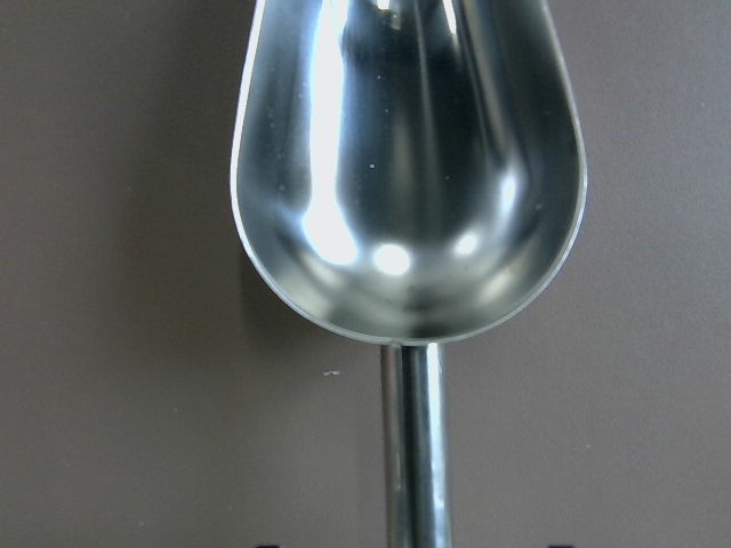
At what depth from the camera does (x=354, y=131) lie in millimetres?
163

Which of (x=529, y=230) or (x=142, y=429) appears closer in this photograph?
(x=529, y=230)

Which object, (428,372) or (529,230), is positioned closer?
(529,230)

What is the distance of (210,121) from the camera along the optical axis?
0.190 m

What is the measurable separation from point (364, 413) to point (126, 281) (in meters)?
0.101

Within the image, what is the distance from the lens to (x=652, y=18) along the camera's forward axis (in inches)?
7.31

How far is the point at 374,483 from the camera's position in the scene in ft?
0.653

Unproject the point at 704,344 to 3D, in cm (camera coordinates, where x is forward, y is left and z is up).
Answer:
(19.4, -12.4, -2.7)

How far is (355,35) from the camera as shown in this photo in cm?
16.6

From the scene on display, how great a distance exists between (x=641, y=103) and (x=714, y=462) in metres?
0.136

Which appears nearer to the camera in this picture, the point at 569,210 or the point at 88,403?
the point at 569,210

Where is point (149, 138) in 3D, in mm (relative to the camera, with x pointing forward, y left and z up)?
(191, 79, 48)

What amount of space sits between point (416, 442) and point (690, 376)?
0.344ft

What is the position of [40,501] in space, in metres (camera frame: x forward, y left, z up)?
(0.201, 0.125, -0.088)

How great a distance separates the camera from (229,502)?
200 mm

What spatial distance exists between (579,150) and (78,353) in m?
0.186

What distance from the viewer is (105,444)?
0.199 metres

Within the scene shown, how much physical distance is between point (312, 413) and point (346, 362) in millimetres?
23

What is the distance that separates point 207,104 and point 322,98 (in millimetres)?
53

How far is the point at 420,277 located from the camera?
153 millimetres

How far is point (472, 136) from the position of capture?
160 millimetres
